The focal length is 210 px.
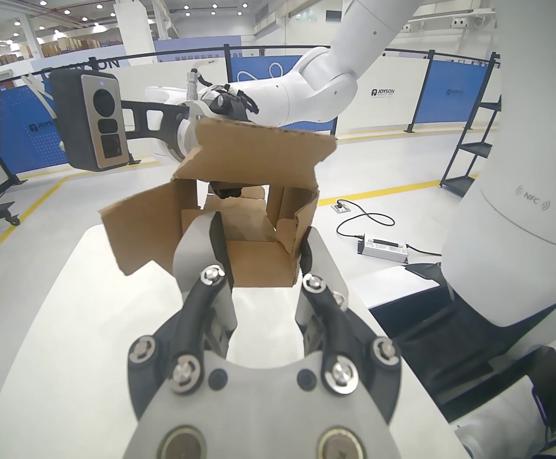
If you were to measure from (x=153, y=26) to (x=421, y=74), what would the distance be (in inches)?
181.91

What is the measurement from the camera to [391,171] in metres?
2.221

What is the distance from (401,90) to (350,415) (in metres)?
4.193

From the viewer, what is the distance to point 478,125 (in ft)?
10.598

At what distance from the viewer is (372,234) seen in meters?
1.454

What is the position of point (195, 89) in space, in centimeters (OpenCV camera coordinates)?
(-8.0, -16.3, 23.0)

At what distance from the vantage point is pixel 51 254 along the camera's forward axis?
4.497 ft

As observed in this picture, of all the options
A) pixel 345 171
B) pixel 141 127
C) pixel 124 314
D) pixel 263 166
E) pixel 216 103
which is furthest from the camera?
pixel 345 171

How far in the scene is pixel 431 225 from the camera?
1.506 meters

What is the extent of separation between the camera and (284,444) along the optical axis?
0.151 ft

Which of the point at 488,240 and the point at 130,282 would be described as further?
the point at 130,282

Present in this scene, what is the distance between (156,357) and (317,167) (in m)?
2.552

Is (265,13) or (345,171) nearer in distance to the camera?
(345,171)

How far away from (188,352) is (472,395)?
33.35 inches

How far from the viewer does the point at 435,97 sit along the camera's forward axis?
3.107 metres

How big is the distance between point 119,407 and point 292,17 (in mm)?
6334

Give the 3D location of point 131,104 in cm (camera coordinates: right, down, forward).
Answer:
(-12.5, -12.1, 18.7)

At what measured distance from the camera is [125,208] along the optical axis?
0.085 metres

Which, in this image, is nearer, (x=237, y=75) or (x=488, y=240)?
(x=488, y=240)

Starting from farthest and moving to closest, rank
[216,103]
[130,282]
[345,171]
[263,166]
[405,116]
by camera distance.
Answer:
[405,116] → [345,171] → [130,282] → [216,103] → [263,166]

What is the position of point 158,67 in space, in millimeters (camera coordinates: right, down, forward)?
(-1167, -1816, 2157)

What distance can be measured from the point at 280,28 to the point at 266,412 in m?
6.258

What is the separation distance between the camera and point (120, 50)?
2789mm
